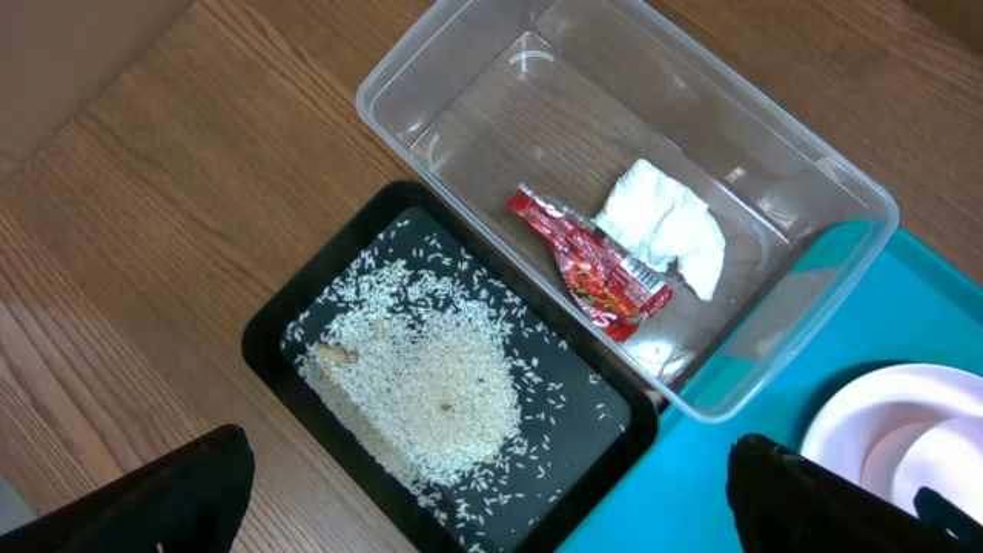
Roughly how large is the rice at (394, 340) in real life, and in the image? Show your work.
Actual size ≈ 19.0 cm
Opposite edges: (339, 278), (496, 454)
Apparent size = √((496 - 339)² + (454 - 278)²) = 236 px
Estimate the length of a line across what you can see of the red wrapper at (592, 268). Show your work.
Actual size ≈ 13.2 cm
Opposite edges: (513, 197), (647, 317)
Apparent size = √((647 - 513)² + (317 - 197)²) = 180 px
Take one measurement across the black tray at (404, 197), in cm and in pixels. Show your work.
Actual size ≈ 28.4 cm
Opposite edges: (320, 253), (580, 519)
Apparent size = √((580 - 320)² + (519 - 253)²) = 372 px
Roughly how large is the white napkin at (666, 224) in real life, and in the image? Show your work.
Actual size ≈ 9.8 cm
Opposite edges: (613, 190), (723, 261)
Apparent size = √((723 - 613)² + (261 - 190)²) = 131 px
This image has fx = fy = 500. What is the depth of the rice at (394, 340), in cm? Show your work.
Depth = focal length · actual size / apparent size = 500 · 19.0 / 236 = 40.3 cm
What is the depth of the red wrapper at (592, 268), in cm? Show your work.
Depth = focal length · actual size / apparent size = 500 · 13.2 / 180 = 36.7 cm
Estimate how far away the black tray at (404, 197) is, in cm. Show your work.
Depth = focal length · actual size / apparent size = 500 · 28.4 / 372 = 38.2 cm
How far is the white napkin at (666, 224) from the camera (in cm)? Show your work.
Depth = focal length · actual size / apparent size = 500 · 9.8 / 131 = 37.4 cm
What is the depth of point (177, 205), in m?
0.439
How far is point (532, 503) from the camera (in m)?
0.380
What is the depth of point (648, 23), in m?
0.333
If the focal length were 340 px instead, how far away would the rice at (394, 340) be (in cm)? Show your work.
Depth = focal length · actual size / apparent size = 340 · 19.0 / 236 = 27.4 cm
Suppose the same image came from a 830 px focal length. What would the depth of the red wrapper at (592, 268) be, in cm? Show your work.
Depth = focal length · actual size / apparent size = 830 · 13.2 / 180 = 60.9 cm
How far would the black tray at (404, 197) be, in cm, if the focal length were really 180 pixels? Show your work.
Depth = focal length · actual size / apparent size = 180 · 28.4 / 372 = 13.7 cm
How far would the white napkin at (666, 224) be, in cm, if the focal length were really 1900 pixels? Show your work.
Depth = focal length · actual size / apparent size = 1900 · 9.8 / 131 = 142.1 cm
